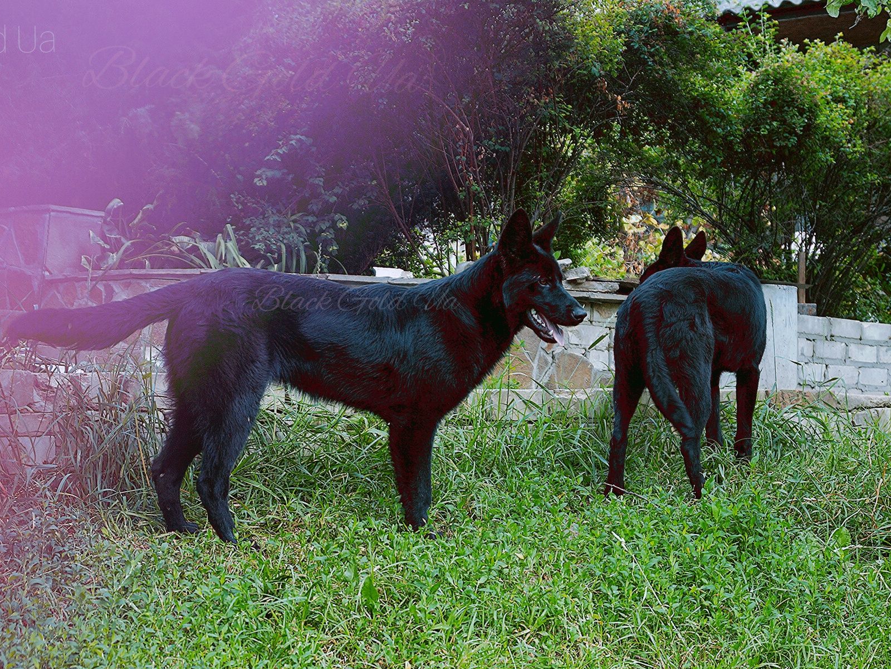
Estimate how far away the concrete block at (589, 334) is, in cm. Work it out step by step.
Edges: (565, 332), (612, 330)
Physical size ≈ 34.2 cm
Size in pixels = √((612 − 565)² + (332 − 330)²) = 47 px
Focal length ≈ 800 px
Depth = focal length × physical size ÷ size in pixels = 800 × 34.2 ÷ 47 = 582.1 cm
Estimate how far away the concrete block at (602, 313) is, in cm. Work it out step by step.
Edges: (583, 304), (620, 304)
Physical size ≈ 27.2 cm
Size in pixels = 620 − 583 = 37 px
Depth = focal length × physical size ÷ size in pixels = 800 × 27.2 ÷ 37 = 588.1 cm
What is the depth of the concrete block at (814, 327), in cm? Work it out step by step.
Edges: (798, 323), (831, 328)
Physical size ≈ 28.8 cm
Size in pixels = √((831 − 798)² + (328 − 323)²) = 33 px
Depth = focal length × physical size ÷ size in pixels = 800 × 28.8 ÷ 33 = 698.2 cm
